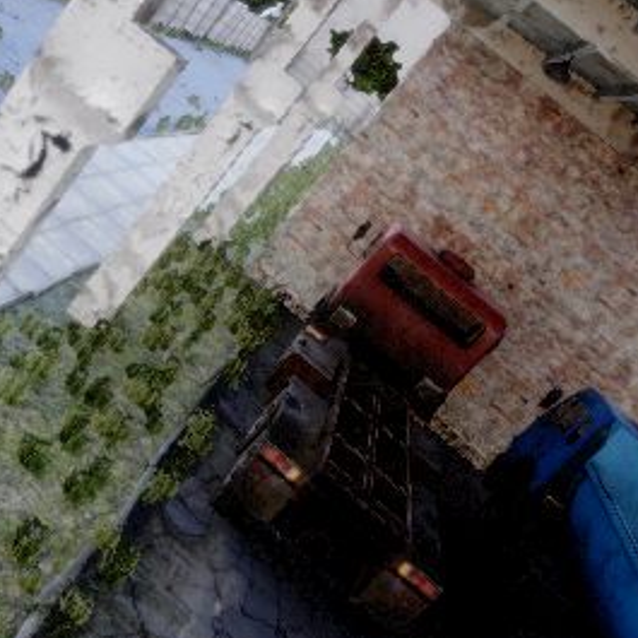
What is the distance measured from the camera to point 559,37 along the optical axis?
14231mm

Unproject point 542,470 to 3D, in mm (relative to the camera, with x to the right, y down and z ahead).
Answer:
(4023, 2685, 14866)

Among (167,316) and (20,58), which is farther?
(20,58)

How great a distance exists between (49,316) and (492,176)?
10.9 metres

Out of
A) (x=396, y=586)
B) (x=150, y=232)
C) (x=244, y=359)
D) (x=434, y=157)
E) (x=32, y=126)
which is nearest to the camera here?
(x=32, y=126)

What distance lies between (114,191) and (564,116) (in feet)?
33.7

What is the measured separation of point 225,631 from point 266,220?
54.8ft

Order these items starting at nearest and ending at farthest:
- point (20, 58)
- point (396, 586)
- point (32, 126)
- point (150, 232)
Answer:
point (32, 126) → point (396, 586) → point (150, 232) → point (20, 58)

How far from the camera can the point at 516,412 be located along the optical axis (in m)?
19.3

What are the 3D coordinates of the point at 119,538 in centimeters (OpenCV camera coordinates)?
(-210, 222, 804)

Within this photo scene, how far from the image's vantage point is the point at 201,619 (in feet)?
28.3

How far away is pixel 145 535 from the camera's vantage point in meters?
9.01

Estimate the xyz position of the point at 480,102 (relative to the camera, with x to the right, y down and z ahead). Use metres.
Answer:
(3.59, -4.99, 17.47)

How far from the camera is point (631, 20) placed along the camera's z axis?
31.8ft

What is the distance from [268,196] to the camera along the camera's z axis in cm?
2645

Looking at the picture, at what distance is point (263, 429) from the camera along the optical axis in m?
11.3

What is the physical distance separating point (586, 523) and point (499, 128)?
8842mm

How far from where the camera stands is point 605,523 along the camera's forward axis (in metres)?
12.4

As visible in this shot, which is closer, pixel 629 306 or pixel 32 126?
pixel 32 126

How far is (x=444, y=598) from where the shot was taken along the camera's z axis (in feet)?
43.1

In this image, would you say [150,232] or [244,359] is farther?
[244,359]

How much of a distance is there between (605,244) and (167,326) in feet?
34.0

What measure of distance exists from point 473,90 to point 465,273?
16.2 ft
